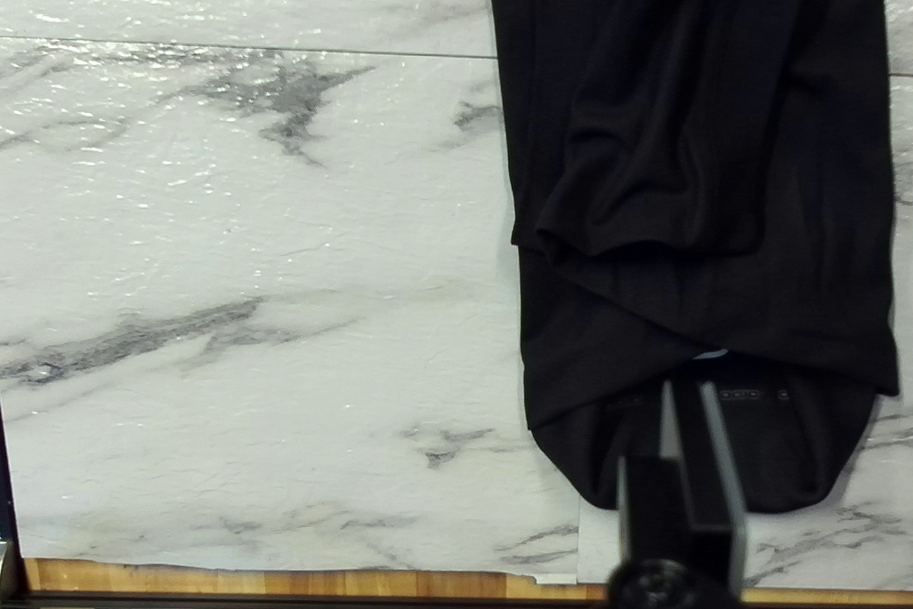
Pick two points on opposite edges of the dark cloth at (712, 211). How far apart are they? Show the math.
Physical size ≈ 18.6 cm
Edges: (515, 219), (891, 204)
Apparent size = √((891 − 515)² + (219 − 204)²) = 376 px
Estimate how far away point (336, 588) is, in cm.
52.5
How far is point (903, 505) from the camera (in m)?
0.52
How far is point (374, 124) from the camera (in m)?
0.46
